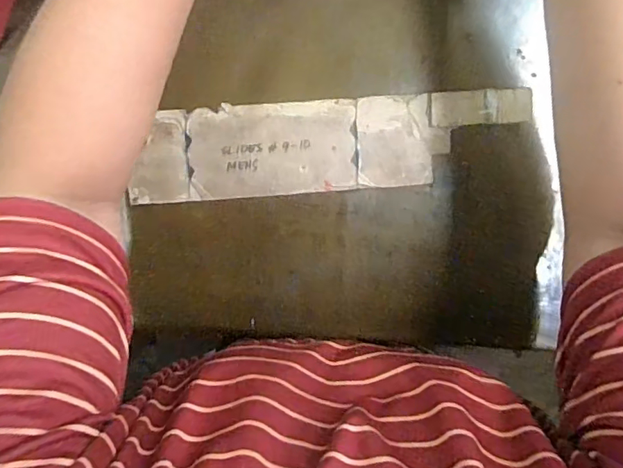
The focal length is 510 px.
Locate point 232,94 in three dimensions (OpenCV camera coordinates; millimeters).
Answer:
(-66, -116, 422)

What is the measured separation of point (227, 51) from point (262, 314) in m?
0.22

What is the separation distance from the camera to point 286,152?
0.42 metres

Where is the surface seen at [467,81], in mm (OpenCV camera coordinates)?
(126, -124, 414)

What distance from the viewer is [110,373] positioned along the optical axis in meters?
0.27

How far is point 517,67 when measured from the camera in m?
0.41

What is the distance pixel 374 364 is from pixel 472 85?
0.780ft

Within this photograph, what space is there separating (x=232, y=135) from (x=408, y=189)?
0.499 feet

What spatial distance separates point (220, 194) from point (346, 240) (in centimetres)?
11.2

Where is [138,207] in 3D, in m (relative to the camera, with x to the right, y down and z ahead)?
(-0.144, -0.022, 0.425)

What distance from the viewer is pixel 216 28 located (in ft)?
1.31

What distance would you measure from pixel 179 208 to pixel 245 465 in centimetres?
23.4

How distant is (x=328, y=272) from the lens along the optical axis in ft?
1.42

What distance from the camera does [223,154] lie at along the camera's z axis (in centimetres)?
41.7

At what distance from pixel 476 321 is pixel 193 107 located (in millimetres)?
295

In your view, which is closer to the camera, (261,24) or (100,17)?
(100,17)

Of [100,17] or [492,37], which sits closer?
[100,17]

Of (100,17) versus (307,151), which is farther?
(307,151)

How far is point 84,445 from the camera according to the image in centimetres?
23.3

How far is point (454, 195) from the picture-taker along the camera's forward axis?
42.8cm

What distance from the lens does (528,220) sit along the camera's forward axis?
1.404 ft
